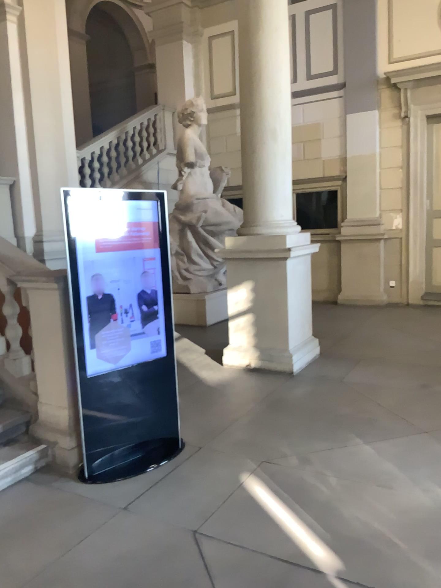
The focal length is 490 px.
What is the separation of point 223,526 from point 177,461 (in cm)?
79

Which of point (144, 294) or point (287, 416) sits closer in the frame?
point (144, 294)

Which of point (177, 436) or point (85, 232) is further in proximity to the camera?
point (177, 436)

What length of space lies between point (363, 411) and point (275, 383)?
3.45 ft

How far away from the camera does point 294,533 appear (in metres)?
2.45

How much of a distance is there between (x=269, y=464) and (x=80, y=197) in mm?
2098

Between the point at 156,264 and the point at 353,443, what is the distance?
6.07 feet

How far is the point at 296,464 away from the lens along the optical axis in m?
3.16

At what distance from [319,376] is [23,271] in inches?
118

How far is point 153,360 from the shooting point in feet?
11.2

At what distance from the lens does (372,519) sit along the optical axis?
254 centimetres

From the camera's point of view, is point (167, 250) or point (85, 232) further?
point (167, 250)

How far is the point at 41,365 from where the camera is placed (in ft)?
10.9

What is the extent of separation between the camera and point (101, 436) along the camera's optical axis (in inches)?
123

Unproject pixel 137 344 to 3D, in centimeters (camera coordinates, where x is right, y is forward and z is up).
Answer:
(-56, 336, -39)

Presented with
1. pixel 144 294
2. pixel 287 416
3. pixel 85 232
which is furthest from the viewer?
pixel 287 416

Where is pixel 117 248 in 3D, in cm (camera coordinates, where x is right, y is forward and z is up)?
(-67, 320, 26)

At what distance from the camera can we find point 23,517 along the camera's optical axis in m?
2.71

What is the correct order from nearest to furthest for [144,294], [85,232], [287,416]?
[85,232] → [144,294] → [287,416]

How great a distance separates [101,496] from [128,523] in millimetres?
360

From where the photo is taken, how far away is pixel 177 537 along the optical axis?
97.0 inches

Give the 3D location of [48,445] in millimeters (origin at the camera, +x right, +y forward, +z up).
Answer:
(-1166, 3344, -1076)

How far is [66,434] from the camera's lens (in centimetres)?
330
